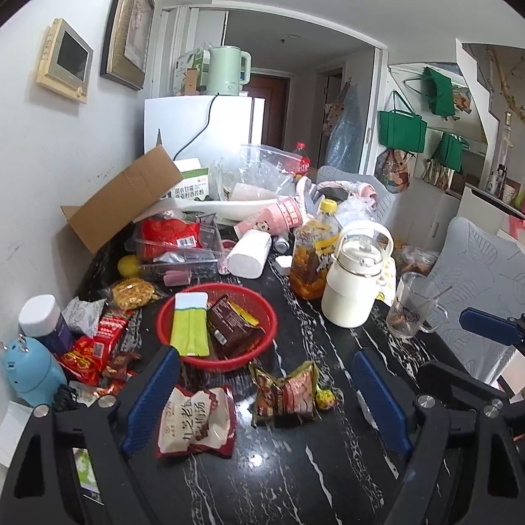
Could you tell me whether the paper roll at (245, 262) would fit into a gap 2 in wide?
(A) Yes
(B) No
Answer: (B) No
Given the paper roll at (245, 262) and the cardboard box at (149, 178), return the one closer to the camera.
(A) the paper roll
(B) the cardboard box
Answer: (B) the cardboard box
